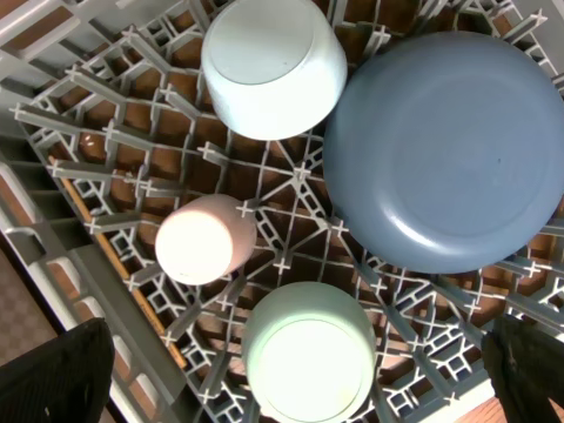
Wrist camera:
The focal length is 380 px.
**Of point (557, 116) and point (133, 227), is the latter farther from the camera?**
yes

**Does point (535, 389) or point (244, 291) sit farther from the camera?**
point (244, 291)

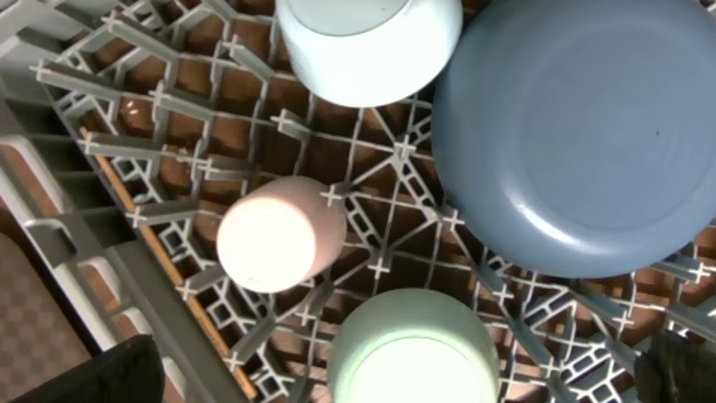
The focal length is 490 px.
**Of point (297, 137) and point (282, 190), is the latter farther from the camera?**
no

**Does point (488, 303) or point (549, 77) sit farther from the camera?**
point (488, 303)

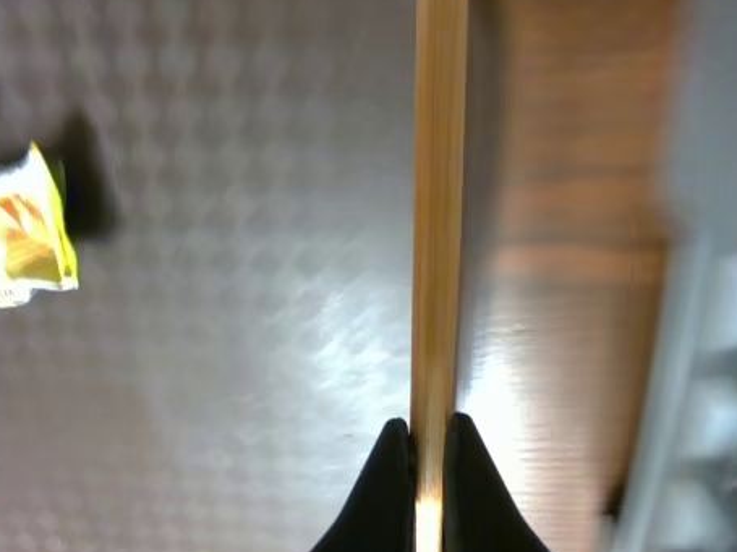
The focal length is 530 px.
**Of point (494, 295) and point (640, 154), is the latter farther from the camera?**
no

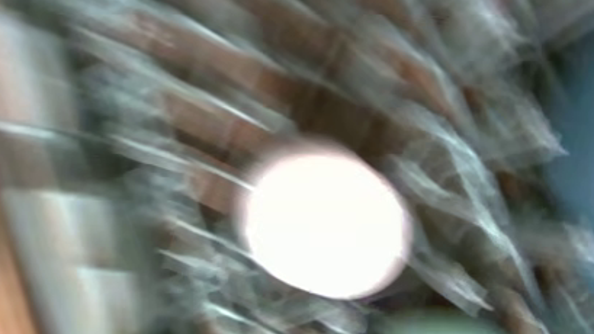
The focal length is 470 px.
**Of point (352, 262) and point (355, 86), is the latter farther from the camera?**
yes

